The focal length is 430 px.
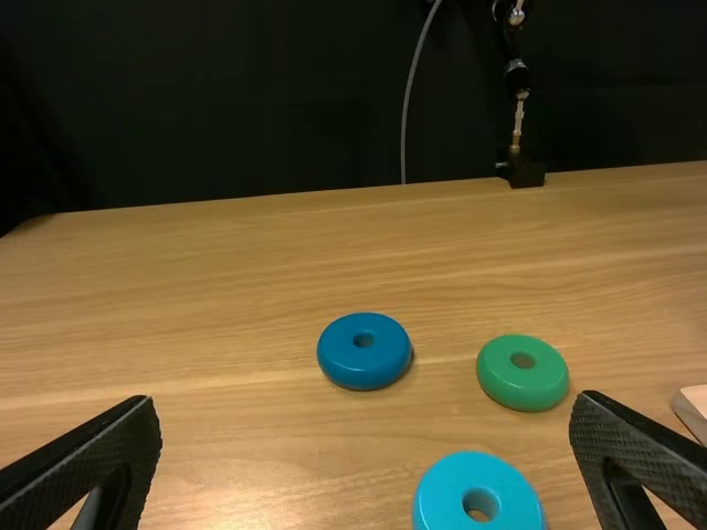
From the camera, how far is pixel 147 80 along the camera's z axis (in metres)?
0.590

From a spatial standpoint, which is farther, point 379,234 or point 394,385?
point 379,234

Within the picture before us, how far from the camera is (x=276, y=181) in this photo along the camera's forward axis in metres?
0.685

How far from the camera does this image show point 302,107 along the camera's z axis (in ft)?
2.075

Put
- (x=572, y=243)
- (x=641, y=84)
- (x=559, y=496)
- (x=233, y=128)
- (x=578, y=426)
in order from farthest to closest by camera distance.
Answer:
(x=641, y=84) > (x=233, y=128) > (x=572, y=243) > (x=559, y=496) > (x=578, y=426)

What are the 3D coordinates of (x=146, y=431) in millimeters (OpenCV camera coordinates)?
(-37, 30, 76)

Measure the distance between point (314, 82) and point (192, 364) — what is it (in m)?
0.451

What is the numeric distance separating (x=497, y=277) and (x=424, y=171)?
348 millimetres

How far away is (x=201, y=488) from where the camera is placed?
23.6 cm

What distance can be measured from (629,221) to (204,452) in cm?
48.6

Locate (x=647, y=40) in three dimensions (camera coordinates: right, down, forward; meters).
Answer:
(0.441, -0.338, 0.650)

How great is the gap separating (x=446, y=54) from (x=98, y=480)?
67.2cm

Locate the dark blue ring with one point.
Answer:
[362, 369]

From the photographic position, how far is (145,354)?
0.333 metres

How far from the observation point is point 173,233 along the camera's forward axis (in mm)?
516

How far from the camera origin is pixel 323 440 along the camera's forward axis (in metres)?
0.259

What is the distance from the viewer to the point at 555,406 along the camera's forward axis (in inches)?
10.67

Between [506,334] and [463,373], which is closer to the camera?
[463,373]
